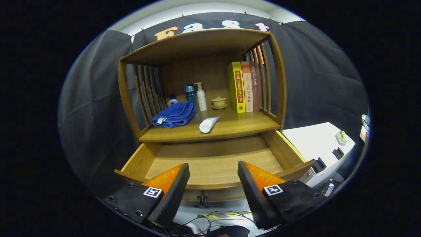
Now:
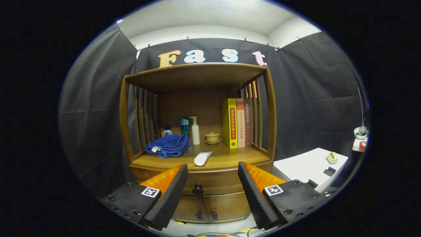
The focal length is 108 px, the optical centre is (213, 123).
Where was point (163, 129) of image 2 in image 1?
[169, 98]
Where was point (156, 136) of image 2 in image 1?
[161, 107]
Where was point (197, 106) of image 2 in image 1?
[200, 70]
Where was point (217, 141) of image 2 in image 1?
[224, 106]
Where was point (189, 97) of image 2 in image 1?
[190, 62]
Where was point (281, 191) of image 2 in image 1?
on the gripper
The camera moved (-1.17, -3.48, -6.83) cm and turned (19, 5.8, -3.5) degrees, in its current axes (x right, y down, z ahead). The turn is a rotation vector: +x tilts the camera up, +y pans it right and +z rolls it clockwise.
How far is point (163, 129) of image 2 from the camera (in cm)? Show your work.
Same point in image 1: (169, 98)
Lens distortion: too large to triangulate
Depth by eye ~ 70.4 cm
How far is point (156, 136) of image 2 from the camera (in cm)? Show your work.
Same point in image 1: (161, 107)
Lens distortion: too large to triangulate
Depth by eye ~ 62.0 cm
